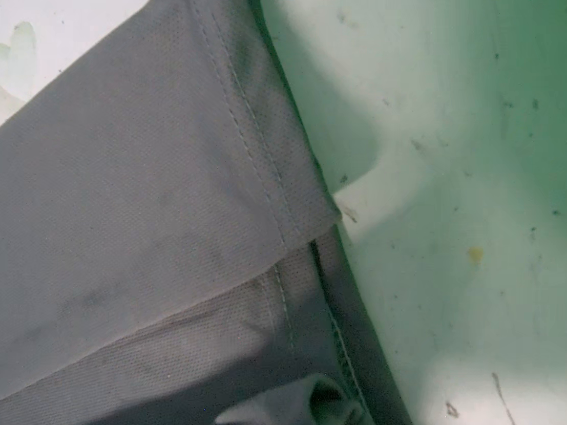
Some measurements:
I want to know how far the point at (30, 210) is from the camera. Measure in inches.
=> 6.3
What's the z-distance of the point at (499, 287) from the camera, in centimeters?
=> 10.0
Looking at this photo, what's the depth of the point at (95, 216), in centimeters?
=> 14.5
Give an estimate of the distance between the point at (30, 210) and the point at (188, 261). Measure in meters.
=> 0.087
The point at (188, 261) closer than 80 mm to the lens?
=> no
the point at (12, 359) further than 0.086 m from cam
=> yes
